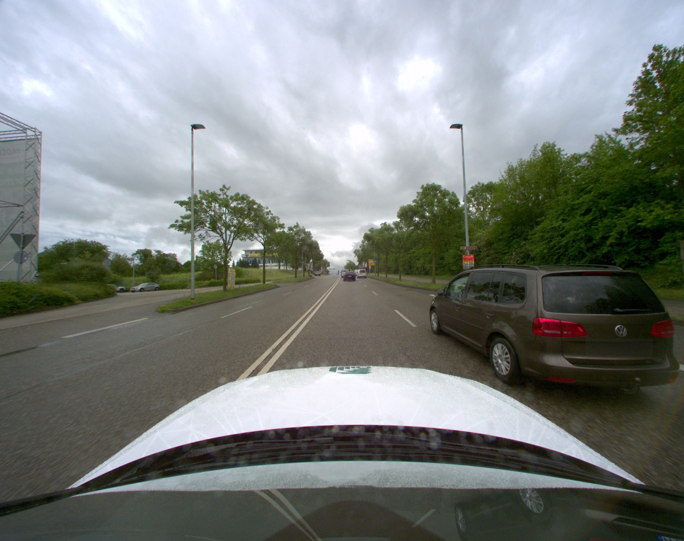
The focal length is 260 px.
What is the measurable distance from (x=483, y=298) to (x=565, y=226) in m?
14.0

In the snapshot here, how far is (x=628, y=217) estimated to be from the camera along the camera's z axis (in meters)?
11.3

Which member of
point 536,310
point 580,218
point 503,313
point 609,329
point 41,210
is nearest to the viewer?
point 609,329

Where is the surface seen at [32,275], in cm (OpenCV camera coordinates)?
(-1705, 35, 1387)

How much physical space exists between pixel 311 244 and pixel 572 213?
37294 millimetres

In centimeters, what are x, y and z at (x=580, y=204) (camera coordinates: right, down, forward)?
(1189, -324, 1302)

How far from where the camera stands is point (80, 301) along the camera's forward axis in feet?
50.3

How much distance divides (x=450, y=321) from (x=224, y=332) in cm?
565

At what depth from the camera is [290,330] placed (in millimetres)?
6669

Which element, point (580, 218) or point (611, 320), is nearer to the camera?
point (611, 320)

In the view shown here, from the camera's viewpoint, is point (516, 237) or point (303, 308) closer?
point (303, 308)

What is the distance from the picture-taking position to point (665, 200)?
11094mm

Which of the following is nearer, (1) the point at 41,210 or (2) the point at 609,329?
(2) the point at 609,329

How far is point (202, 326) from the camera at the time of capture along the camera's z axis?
7928 millimetres

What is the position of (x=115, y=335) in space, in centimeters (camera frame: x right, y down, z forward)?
(-642, 183, 711)

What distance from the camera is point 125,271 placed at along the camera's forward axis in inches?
2236

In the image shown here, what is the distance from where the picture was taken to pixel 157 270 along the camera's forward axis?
45641 mm

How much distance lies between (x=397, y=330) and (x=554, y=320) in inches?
156

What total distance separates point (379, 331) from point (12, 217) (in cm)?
2235

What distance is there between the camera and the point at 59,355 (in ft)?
17.9

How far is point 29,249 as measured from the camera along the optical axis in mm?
14199

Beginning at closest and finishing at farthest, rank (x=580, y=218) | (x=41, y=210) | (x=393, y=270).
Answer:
(x=580, y=218) → (x=41, y=210) → (x=393, y=270)

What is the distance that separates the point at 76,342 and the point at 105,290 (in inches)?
678
